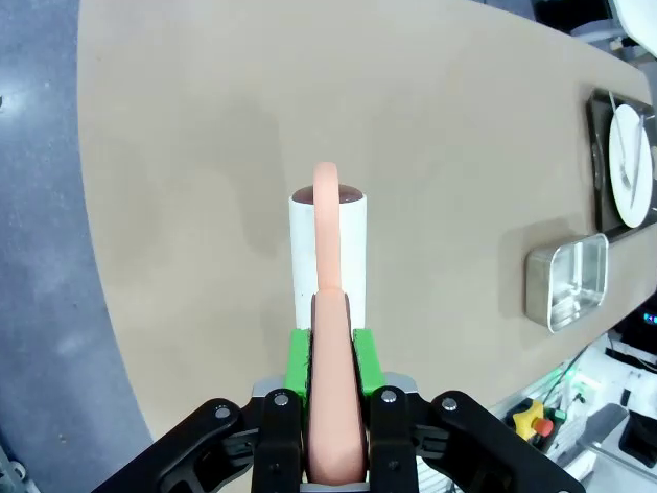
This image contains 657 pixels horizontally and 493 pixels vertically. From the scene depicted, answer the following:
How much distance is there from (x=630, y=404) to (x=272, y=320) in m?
0.946

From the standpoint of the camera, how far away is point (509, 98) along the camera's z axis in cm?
46.1

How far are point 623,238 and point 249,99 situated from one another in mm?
730

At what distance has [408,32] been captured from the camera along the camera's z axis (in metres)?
0.391

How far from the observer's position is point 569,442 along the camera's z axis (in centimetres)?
94.7

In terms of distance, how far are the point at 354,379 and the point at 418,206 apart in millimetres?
324

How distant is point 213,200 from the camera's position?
0.335 metres

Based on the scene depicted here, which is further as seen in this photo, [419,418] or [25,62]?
[25,62]

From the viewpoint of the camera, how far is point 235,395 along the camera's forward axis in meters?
0.361

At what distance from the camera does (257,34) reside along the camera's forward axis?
12.95 inches

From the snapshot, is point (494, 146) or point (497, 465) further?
point (494, 146)

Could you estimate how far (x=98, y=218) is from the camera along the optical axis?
297mm

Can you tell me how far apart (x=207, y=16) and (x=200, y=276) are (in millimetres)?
252

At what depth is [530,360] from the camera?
0.541 meters

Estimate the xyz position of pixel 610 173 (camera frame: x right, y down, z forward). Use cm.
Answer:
(52.1, -13.6, 55.7)

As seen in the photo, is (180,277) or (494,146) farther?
(494,146)

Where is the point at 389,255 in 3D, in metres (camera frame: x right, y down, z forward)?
(0.066, 0.010, 0.411)

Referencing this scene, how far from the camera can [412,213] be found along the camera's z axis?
417 mm

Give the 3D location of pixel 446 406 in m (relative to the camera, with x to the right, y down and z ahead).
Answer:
(0.035, 0.048, 0.102)

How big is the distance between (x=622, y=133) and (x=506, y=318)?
0.472 m

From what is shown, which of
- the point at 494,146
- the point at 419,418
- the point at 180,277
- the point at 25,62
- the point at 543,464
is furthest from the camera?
the point at 25,62

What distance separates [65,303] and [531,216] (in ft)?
3.995

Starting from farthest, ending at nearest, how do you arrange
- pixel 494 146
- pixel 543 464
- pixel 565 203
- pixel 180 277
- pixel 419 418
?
pixel 565 203 > pixel 494 146 > pixel 180 277 > pixel 419 418 > pixel 543 464
